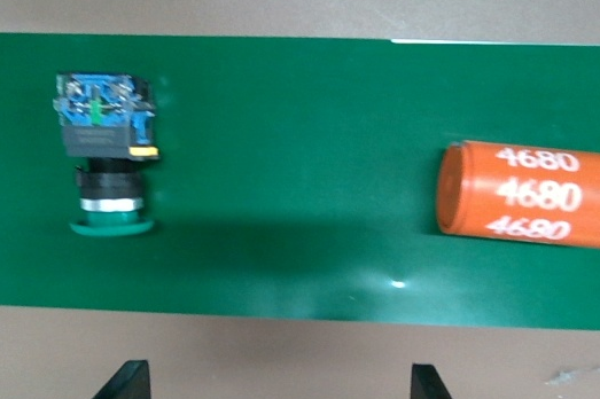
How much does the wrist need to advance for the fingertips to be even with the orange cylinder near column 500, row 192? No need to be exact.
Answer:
Around 4 cm to go.
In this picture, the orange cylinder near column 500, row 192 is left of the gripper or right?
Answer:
Right for the orange cylinder near column 500, row 192.
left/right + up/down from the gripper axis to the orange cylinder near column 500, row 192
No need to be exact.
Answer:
Move the gripper 9 cm to the right and 7 cm up.
